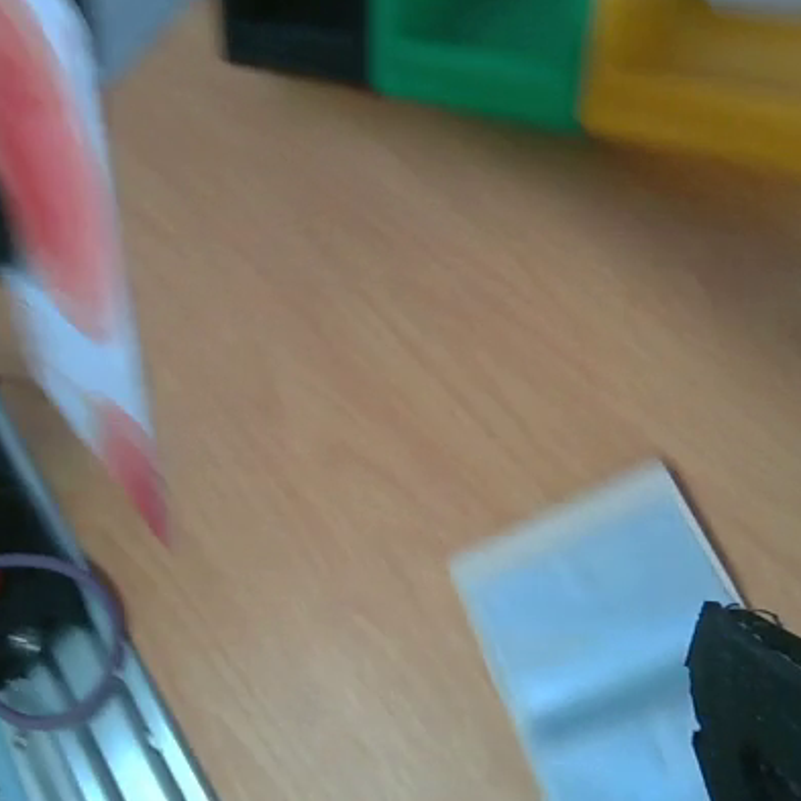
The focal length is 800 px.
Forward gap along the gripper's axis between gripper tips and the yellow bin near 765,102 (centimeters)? 27.9 cm
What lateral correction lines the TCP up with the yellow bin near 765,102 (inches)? 7.3 in right
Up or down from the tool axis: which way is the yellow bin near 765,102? up
